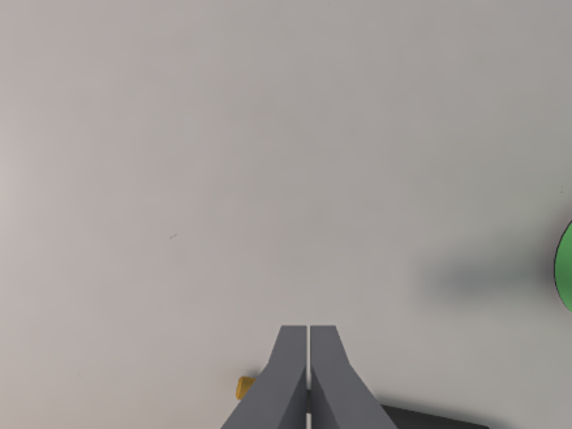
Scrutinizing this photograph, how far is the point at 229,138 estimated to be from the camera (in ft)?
0.442

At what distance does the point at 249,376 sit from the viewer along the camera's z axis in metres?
0.155

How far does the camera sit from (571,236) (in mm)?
136

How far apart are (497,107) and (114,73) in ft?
0.408

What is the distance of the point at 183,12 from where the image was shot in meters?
0.125

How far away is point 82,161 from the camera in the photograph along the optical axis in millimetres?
136

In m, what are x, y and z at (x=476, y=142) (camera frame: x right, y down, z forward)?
(0.064, -0.024, 0.136)

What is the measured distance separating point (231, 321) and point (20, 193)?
8.2 cm

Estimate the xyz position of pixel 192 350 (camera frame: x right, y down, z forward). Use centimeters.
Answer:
(-3.4, 4.8, 15.2)

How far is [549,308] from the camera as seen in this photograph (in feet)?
0.496

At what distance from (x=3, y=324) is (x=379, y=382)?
0.135 metres

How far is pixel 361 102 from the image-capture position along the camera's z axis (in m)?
0.132

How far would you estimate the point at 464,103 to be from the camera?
0.133 meters
